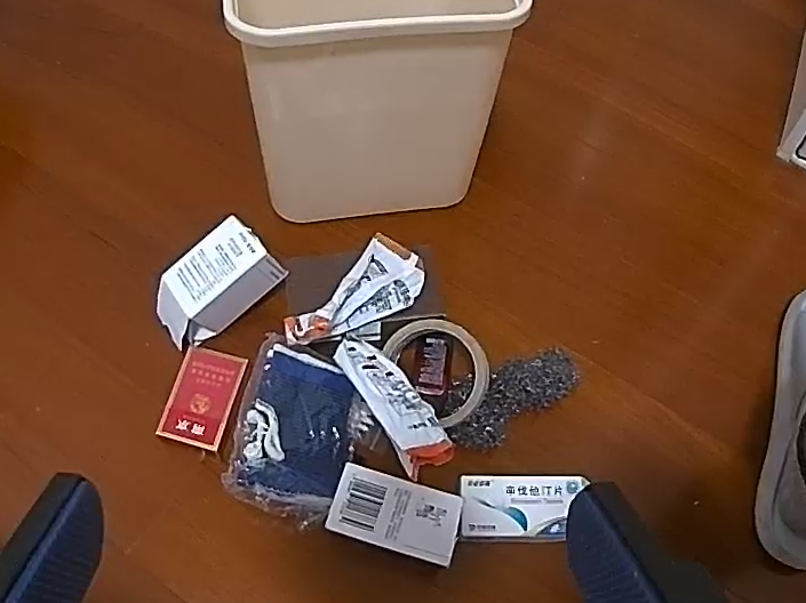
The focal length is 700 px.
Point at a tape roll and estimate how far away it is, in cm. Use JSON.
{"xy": [438, 362], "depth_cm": 68.5}
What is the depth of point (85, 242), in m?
0.766
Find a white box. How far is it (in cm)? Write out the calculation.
Position in the image: (221, 282)
Edges: (163, 326), (262, 242)
Apparent size = √((262 − 163)² + (326 − 242)²) = 130 px
Actual size ≈ 13.5 cm
Depth = focal length × actual size ÷ apparent size = 700 × 13.5 ÷ 130 = 72.7 cm
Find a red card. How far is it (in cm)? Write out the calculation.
Position in the image: (201, 402)
Edges: (186, 444), (219, 352)
Apparent size = √((219 − 186)² + (444 − 352)²) = 98 px
Actual size ≈ 9.9 cm
Depth = focal length × actual size ÷ apparent size = 700 × 9.9 ÷ 98 = 70.7 cm
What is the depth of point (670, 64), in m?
0.912
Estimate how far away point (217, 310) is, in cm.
69.9
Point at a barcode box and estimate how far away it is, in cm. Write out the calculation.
Position in the image: (392, 513)
Edges: (334, 497), (458, 534)
Apparent size = √((458 − 334)² + (534 − 497)²) = 129 px
Actual size ≈ 11.7 cm
Depth = focal length × actual size ÷ apparent size = 700 × 11.7 ÷ 129 = 63.5 cm
